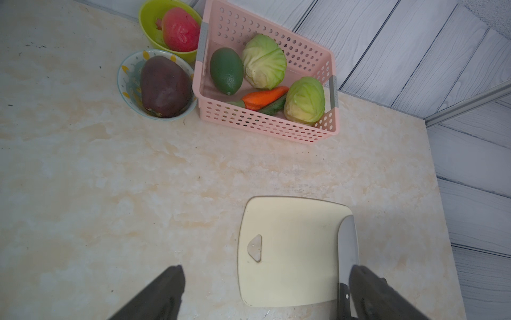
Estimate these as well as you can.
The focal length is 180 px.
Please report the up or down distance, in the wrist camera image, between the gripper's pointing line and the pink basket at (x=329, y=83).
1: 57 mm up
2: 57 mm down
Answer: 1
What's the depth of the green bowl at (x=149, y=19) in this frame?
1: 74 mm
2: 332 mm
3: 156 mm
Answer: 2
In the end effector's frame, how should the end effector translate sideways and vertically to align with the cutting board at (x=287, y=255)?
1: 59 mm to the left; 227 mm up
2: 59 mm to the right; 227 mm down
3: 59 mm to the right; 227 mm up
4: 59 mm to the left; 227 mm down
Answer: 2
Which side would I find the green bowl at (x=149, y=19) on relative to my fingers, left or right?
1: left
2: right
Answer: 1
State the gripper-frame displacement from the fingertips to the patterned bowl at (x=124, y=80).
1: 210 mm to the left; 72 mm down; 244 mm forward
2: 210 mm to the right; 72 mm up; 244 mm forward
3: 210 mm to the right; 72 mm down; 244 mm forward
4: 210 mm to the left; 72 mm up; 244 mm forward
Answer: 4
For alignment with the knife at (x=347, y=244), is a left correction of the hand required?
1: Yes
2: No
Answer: 2
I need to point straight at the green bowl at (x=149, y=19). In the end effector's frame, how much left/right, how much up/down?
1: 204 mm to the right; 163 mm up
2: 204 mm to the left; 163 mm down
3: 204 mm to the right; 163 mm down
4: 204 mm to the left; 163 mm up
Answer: 4
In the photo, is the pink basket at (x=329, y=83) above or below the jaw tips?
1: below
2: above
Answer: 2
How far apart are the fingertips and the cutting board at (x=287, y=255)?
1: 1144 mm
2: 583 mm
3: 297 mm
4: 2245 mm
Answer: 3
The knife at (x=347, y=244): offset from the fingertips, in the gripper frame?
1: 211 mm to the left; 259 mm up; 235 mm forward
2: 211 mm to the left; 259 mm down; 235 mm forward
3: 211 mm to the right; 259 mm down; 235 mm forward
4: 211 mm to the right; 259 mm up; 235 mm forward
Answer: 3
